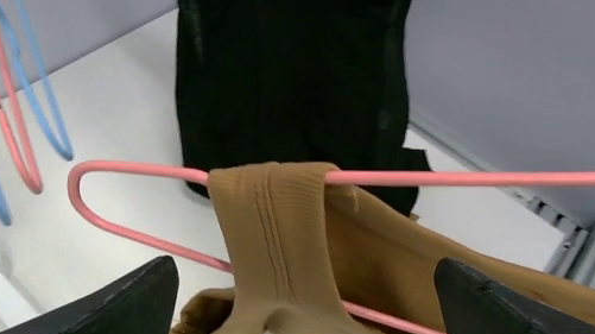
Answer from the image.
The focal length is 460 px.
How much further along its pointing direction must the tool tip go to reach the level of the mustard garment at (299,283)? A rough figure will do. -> 1 cm
